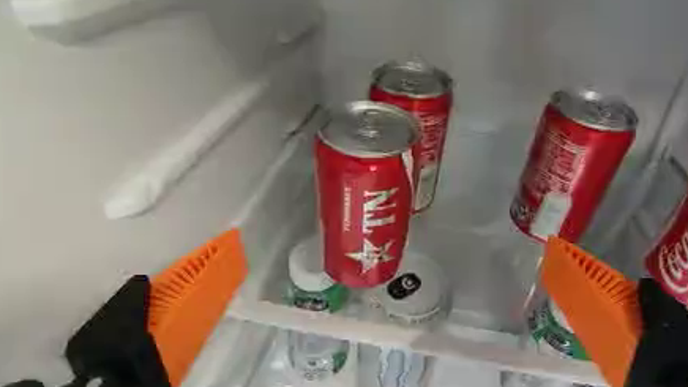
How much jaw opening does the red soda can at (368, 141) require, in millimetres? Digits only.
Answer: 50
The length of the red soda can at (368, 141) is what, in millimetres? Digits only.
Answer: 112
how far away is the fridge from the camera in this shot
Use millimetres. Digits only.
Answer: 156
